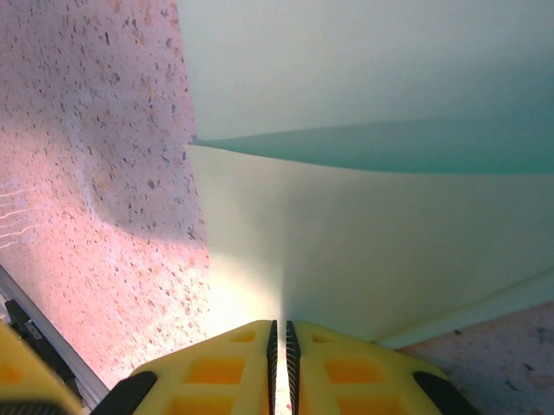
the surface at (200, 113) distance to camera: 9.0 centimetres.
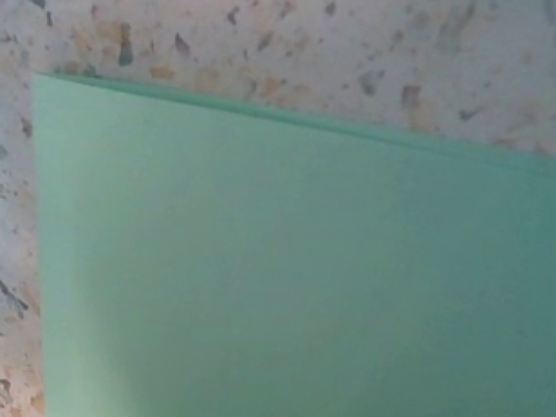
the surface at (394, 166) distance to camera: 7.2 centimetres.
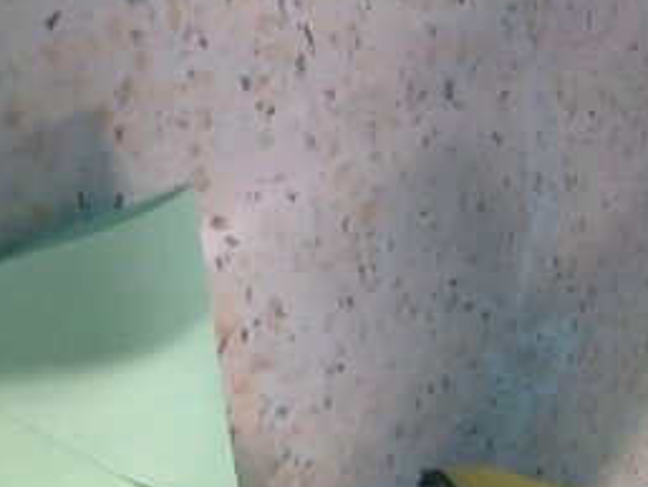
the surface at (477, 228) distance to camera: 18.3 centimetres.
